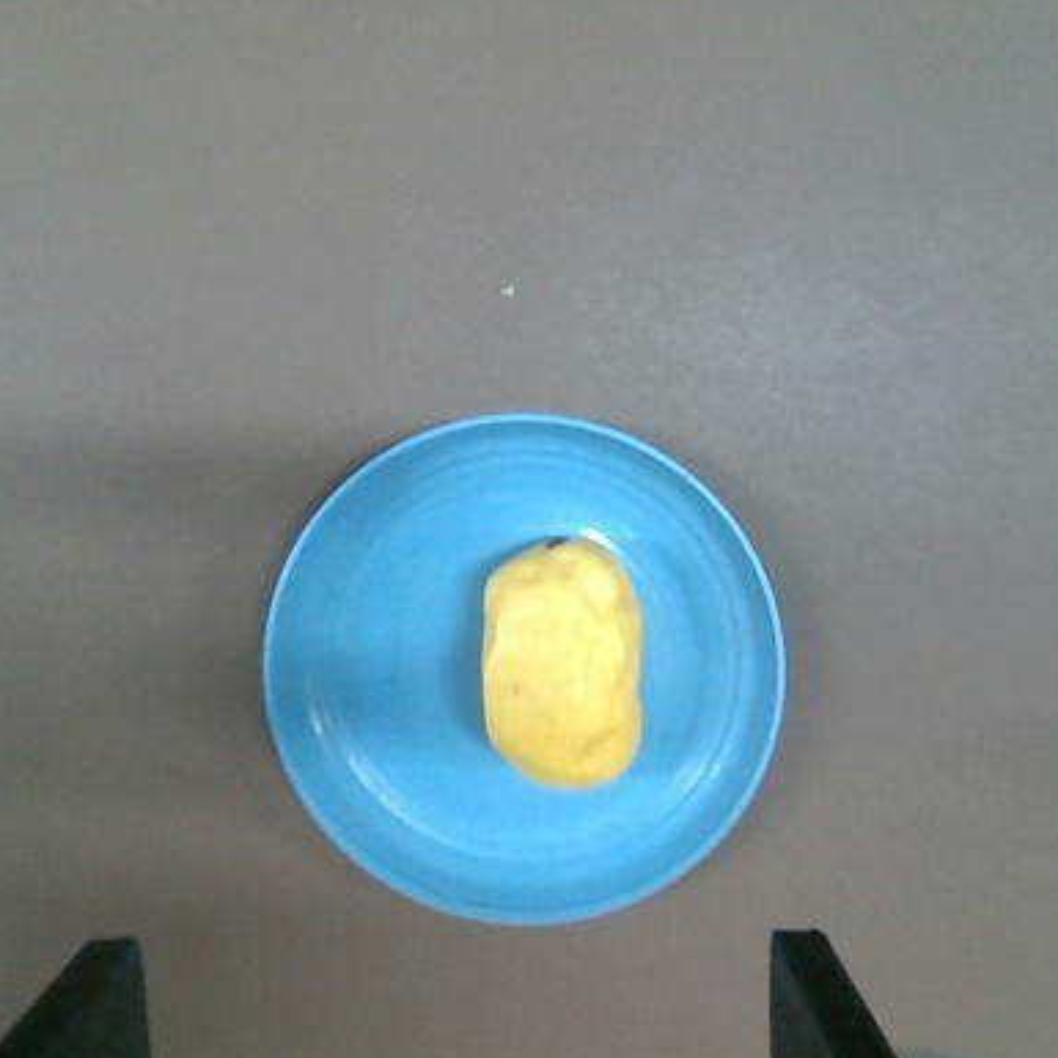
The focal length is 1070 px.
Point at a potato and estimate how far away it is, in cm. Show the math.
Location: (561, 660)
Opposite edges: (561, 542), (561, 787)
Size in pixels = 787 - 542 = 245 px
Actual size ~ 8.8 cm
Depth = focal length * actual size / size in pixels = 1070 * 8.8 / 245 = 38.4 cm
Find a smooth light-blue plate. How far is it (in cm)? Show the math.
Location: (377, 605)
Opposite edges: (265, 669), (784, 669)
Size in pixels = 784 - 265 = 519 px
Actual size ~ 19.7 cm
Depth = focal length * actual size / size in pixels = 1070 * 19.7 / 519 = 40.6 cm
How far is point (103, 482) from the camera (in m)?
0.421
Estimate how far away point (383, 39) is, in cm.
39.3
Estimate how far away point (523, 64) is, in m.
0.391
